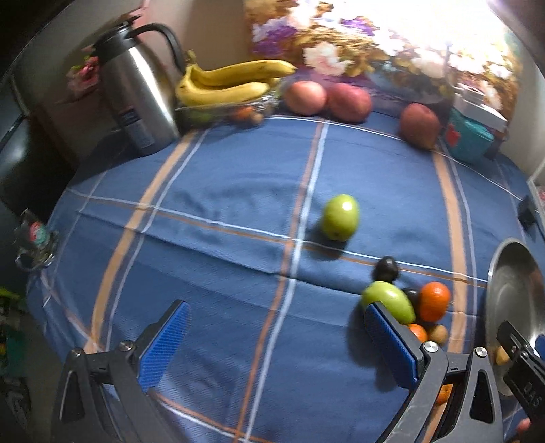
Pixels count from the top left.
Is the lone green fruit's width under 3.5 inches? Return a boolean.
True
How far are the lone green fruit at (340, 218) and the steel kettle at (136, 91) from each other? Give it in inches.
Roughly 14.2 inches
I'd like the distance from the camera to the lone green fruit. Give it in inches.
Roughly 7.5 inches
